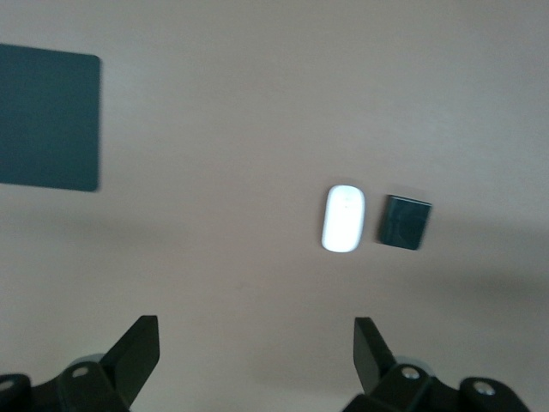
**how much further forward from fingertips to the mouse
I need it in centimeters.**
The forward distance from the fingertips along the tool axis to the mouse is 38.1 cm.

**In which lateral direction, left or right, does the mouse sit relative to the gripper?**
To grasp the mouse, the jaws have to slide right.

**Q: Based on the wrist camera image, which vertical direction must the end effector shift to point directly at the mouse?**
In this camera frame, the fingers aim at the mouse once they move up.

